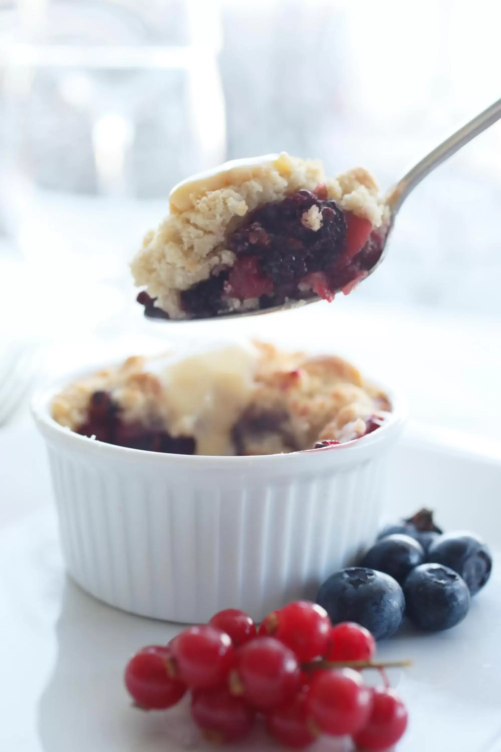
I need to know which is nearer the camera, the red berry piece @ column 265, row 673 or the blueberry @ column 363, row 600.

The nearer to the camera, of the red berry piece @ column 265, row 673 and the blueberry @ column 363, row 600, is the red berry piece.

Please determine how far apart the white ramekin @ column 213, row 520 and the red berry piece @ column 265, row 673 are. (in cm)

Straight-line distance, the white ramekin @ column 213, row 520 to the red berry piece @ column 265, row 673: 6 centimeters.

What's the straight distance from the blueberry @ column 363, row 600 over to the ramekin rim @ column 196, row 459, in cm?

The ramekin rim @ column 196, row 459 lies at a distance from the blueberry @ column 363, row 600 of about 5 centimeters.

